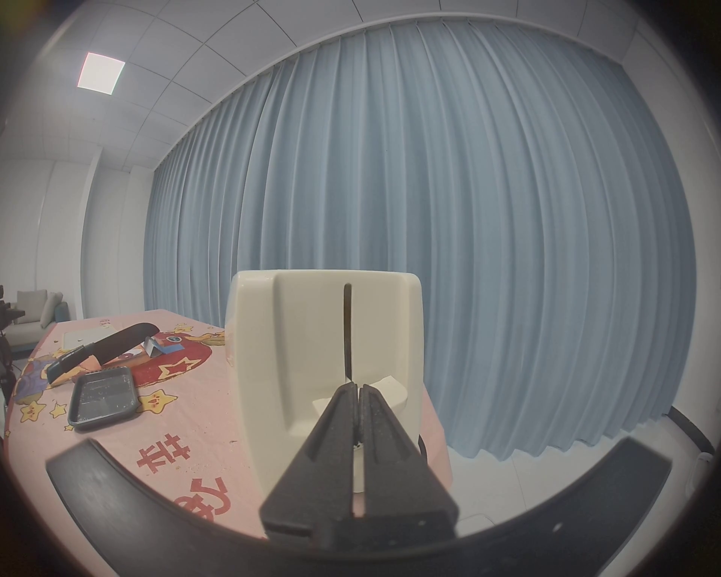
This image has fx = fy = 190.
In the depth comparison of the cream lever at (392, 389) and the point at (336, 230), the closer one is the cream lever at (392, 389).
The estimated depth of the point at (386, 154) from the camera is 87.1 centimeters.
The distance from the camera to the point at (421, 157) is 77.2 centimeters.
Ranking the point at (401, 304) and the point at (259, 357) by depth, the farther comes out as the point at (401, 304).
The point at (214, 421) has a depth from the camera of 15.8 centimeters.
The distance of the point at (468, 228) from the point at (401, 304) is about 78.3 centimeters.
